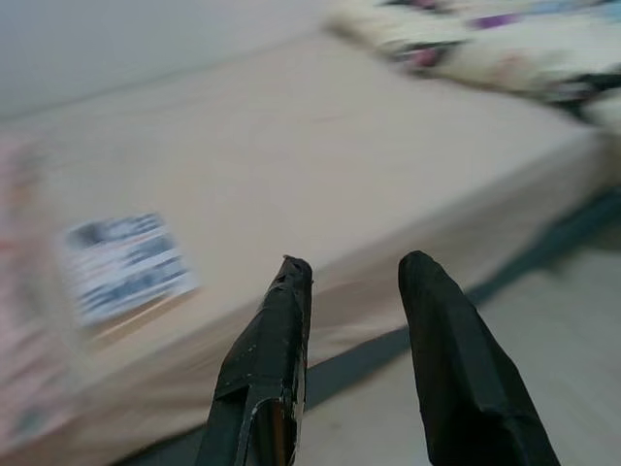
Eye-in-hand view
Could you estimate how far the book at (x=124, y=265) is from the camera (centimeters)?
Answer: 58.5 centimeters from the camera.
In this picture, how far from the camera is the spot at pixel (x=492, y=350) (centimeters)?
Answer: 6.9 centimeters or so.
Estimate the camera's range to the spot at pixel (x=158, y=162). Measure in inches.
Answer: The spot at pixel (x=158, y=162) sits about 31.8 inches away.
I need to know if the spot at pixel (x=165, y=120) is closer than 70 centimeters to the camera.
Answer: no
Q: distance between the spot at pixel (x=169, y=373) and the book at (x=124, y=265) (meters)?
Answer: I'd say 0.175 meters.
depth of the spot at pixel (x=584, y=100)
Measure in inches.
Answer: Around 31.8 inches.
